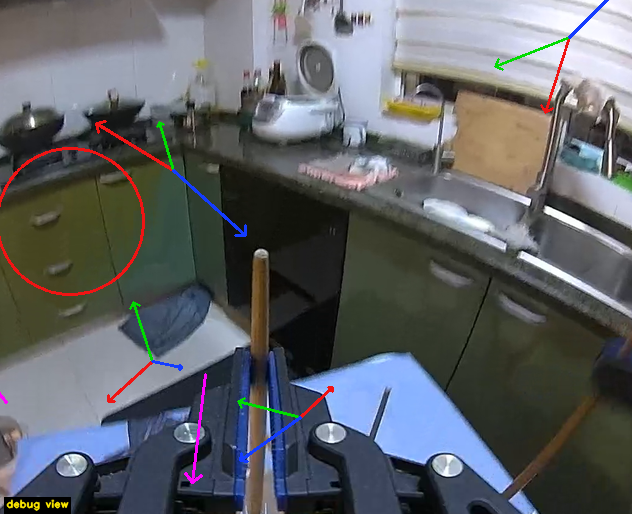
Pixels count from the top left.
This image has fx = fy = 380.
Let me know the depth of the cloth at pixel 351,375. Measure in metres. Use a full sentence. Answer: In this image, the depth of the cloth at pixel 351,375 is roughly 0.54 m.
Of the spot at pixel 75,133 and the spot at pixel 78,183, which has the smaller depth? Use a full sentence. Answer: Between the spot at pixel 75,133 and the spot at pixel 78,183, the one that comes first in depth is the spot at pixel 78,183.
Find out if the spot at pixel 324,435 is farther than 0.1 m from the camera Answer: no
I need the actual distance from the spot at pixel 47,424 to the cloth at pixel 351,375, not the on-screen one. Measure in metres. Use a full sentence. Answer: The cloth at pixel 351,375 lies at a distance from the spot at pixel 47,424 of about 1.24 m.
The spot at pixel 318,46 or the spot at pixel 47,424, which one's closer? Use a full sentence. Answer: Between the spot at pixel 47,424 and the spot at pixel 318,46, the one more in the foreground is the spot at pixel 47,424.
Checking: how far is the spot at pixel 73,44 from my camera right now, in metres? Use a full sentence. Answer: From the lens, the spot at pixel 73,44 is about 1.33 m away.
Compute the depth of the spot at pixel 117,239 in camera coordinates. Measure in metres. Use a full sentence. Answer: In camera coordinates, the spot at pixel 117,239 has a depth of 1.42 m.
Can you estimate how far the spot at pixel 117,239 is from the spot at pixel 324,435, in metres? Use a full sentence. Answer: The straight-line distance between the spot at pixel 324,435 and the spot at pixel 117,239 is 1.58 m.
